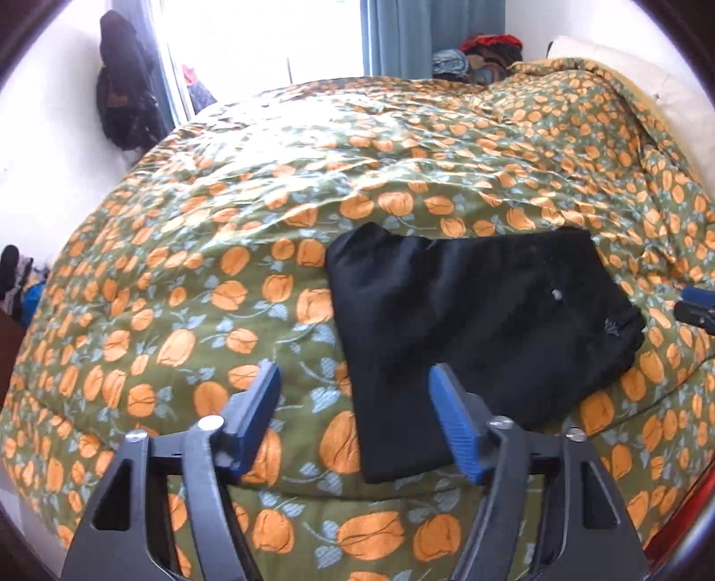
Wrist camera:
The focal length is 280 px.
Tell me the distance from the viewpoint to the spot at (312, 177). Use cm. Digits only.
44.3
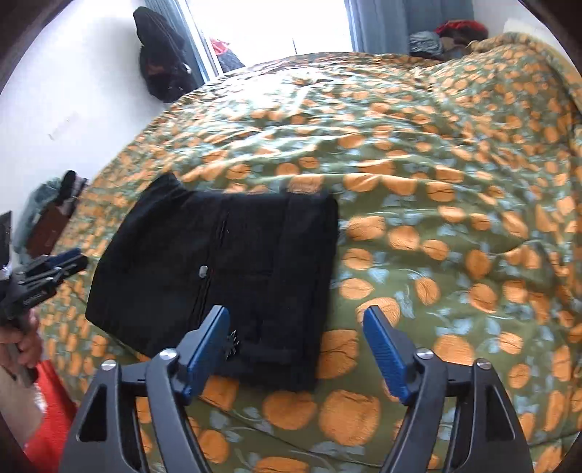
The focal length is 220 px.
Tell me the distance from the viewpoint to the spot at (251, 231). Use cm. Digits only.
23.0
